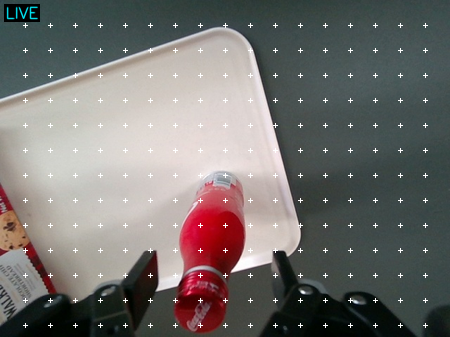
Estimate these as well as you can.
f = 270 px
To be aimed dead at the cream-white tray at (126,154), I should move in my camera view up.
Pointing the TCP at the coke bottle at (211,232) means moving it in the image up.
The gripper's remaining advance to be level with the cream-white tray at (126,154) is 6 in.
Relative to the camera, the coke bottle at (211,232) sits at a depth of 7 in.
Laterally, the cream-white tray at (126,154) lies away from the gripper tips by 4 in to the left.
